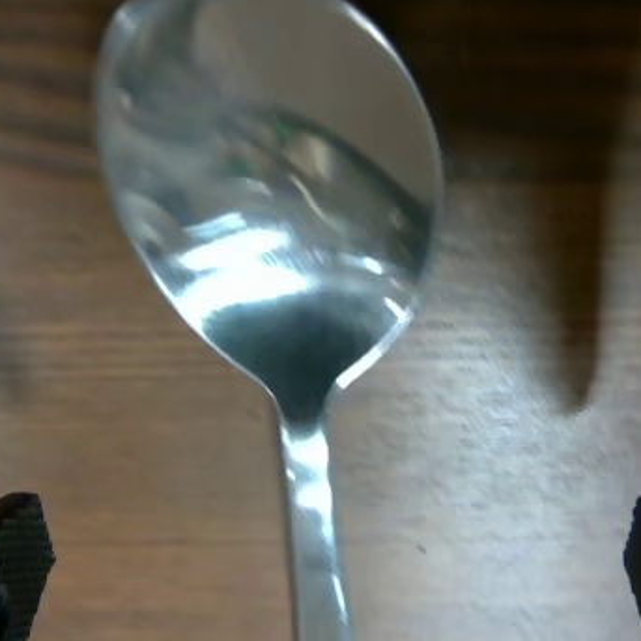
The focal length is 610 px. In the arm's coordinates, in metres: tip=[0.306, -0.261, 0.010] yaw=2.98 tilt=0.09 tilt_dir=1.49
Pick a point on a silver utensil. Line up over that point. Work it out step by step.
Silver utensil: at (271, 154)
Going straight down, the gripper lands at: (329, 445)
Offset right in the image ≈ -0.007 m
Offset up in the image ≈ 0.057 m
Image right, in the arm's axes = (cos(yaw), sin(yaw)) = (cos(2.98), sin(2.98)) = (-0.987, 0.161)
Image up, in the arm's axes = (-sin(yaw), cos(yaw)) = (-0.161, -0.987)
Move = offset right · image right + offset up · image up = -0.007 · (-0.987, 0.161) + 0.057 · (-0.161, -0.987) = (-0.002, -0.057) m
New position = tip + move = (0.306, -0.261) + (-0.002, -0.057) = (0.304, -0.318) m
Distance to move = √((-0.002)² + (-0.057)²) = 0.057 m
Lined up already (within 0.02 m)? 0.057 ≥ 0.02, so no
